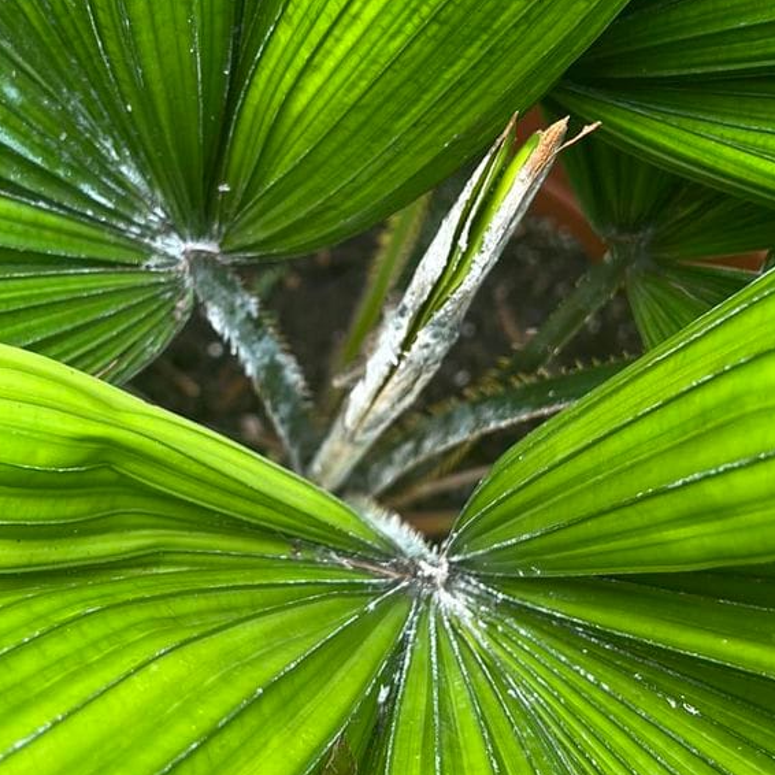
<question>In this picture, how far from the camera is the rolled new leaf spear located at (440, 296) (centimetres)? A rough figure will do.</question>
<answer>I'd say 37 centimeters.</answer>
